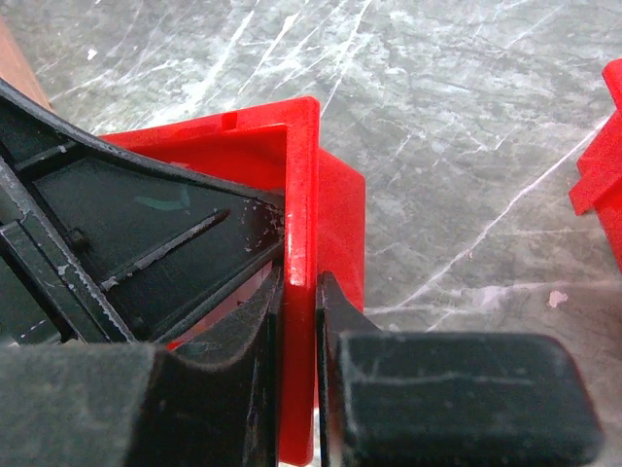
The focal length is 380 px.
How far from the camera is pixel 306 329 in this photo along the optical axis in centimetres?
12.1

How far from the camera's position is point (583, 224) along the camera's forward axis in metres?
0.207

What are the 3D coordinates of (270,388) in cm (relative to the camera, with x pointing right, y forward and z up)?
(-1.2, 9.2, -3.8)

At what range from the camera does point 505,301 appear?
207 mm

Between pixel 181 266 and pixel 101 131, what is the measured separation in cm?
27.5

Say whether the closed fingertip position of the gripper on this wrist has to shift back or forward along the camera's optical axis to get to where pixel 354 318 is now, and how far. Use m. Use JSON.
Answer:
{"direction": "back", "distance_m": 0.056}

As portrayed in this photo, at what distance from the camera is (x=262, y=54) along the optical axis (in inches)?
12.05

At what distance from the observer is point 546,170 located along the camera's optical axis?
220mm

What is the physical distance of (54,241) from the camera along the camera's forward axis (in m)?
0.099

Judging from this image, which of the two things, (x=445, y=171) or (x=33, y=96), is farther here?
(x=33, y=96)

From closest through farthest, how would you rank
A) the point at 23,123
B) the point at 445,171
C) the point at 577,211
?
1. the point at 23,123
2. the point at 577,211
3. the point at 445,171

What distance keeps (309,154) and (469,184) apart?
14.2cm

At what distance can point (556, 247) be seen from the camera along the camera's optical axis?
0.207m

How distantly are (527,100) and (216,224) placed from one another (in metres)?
0.208

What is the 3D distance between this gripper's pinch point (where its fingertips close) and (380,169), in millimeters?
123

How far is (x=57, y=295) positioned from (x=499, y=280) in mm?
203

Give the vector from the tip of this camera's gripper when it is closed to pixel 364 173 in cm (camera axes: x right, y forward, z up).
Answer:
(3.4, 10.2, 5.4)

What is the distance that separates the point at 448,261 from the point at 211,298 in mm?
147

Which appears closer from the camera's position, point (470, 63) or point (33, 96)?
point (470, 63)

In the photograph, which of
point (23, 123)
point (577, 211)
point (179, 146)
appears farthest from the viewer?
point (577, 211)

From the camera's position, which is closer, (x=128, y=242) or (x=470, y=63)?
(x=128, y=242)

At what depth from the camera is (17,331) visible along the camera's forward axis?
0.329 feet

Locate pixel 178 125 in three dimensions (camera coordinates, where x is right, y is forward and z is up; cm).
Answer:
(-5.6, 15.1, 4.2)

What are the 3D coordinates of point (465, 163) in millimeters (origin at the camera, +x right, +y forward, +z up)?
(90, 235, 41)

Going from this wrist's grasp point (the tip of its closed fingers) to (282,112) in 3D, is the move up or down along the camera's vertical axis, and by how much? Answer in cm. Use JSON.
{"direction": "up", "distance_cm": 5.7}

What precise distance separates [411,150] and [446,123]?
0.093 ft

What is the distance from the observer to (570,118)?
224mm
